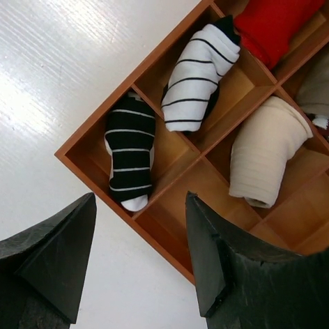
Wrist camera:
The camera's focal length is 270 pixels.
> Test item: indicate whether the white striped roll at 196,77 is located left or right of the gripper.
right
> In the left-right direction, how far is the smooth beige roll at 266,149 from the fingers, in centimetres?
right by 9.9 cm
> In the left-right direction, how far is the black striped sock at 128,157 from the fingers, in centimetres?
left by 1.3 cm
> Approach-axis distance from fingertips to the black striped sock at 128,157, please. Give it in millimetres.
approx. 72 mm
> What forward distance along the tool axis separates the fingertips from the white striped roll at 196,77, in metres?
approx. 0.108 m
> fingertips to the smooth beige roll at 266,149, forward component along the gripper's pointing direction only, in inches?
approx. 2.8 in
